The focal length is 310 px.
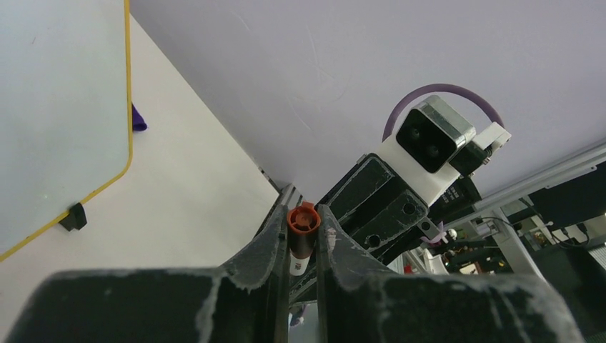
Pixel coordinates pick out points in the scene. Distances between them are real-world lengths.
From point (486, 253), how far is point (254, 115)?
3.695 feet

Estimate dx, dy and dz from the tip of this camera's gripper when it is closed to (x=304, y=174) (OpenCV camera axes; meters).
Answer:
(-0.006, -0.013, 0.650)

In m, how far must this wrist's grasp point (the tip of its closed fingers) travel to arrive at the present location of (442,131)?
0.11

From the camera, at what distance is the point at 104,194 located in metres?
0.40

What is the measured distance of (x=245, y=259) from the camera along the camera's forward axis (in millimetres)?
83

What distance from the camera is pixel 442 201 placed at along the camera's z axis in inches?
10.78

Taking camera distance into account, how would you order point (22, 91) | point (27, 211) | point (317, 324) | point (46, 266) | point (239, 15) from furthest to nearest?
point (239, 15), point (317, 324), point (46, 266), point (27, 211), point (22, 91)

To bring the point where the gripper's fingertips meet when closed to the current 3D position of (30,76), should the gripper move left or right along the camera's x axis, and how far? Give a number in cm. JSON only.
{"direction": "left", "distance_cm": 21.8}

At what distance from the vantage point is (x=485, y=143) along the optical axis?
210 millimetres

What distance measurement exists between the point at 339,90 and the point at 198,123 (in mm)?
314

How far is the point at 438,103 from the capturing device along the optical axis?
0.21 m

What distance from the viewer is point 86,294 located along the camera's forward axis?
0.106 feet

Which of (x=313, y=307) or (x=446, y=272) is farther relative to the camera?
(x=446, y=272)

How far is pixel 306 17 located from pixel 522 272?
0.91 m

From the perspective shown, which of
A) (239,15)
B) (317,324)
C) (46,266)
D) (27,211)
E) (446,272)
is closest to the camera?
(27,211)

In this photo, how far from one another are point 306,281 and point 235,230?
15.58 inches

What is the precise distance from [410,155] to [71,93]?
308 millimetres

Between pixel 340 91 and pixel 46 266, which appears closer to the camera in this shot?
pixel 46 266

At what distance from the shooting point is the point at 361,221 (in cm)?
21.2

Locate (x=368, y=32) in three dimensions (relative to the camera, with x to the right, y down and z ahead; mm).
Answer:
(125, -289, 634)

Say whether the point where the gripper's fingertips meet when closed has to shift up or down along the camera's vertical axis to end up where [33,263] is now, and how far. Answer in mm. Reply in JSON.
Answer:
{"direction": "down", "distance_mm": 72}

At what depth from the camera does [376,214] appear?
0.21 metres

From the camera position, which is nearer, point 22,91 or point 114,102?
point 22,91

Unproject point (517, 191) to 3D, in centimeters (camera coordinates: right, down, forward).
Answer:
(47.3, 4.2, 69.3)

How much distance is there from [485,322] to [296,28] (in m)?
0.71

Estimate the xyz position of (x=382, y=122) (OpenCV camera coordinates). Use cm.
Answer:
(17.1, -11.4, 70.5)

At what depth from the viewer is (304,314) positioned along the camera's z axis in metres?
0.59
